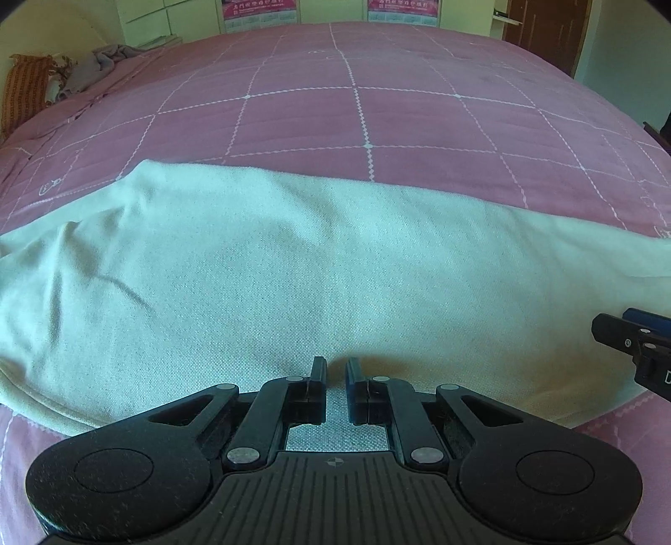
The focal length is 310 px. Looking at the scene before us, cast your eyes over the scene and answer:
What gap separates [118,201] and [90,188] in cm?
11.1

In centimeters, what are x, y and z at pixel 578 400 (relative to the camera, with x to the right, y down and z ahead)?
(15.4, 7.0, 14.6)

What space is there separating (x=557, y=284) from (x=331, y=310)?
6.70 inches

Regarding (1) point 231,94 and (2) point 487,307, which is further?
(1) point 231,94

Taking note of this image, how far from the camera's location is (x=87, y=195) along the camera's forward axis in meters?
0.268

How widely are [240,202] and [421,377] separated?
7.37 inches

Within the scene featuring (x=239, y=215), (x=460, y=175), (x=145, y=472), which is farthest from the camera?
(x=460, y=175)

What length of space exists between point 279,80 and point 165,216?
0.309 metres

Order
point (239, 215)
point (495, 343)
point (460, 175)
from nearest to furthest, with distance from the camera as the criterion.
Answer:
point (495, 343), point (239, 215), point (460, 175)

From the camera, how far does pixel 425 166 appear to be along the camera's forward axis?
0.282m

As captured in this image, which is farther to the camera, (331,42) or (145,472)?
(331,42)

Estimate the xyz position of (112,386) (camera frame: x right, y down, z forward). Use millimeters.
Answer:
(-144, 63, 159)

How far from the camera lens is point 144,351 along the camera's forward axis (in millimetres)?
173

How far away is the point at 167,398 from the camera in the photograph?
0.158 m

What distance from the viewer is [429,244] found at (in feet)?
0.698

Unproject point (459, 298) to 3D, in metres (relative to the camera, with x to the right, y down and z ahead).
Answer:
(0.080, 0.005, 0.191)

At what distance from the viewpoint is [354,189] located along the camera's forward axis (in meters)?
0.240

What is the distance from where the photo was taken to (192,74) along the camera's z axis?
49.0 centimetres

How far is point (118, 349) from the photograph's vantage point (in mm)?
173

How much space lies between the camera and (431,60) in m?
0.475

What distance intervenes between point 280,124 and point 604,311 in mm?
380

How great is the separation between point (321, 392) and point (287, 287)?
10.6cm

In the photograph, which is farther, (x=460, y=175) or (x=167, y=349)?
(x=460, y=175)
